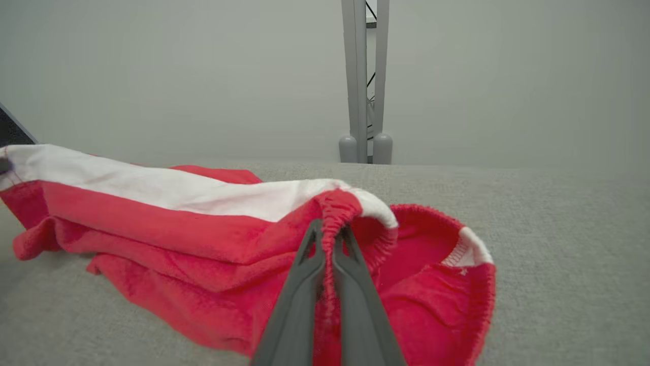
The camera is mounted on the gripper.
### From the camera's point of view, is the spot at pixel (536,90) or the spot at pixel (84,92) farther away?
The spot at pixel (84,92) is farther.

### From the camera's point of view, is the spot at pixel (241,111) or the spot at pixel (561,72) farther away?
The spot at pixel (241,111) is farther.

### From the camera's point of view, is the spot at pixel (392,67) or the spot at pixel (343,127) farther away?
The spot at pixel (343,127) is farther.

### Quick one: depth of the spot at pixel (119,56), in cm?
Approximately 52.4 cm.

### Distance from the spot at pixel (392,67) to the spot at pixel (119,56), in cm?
About 57.4 cm, straight-line.

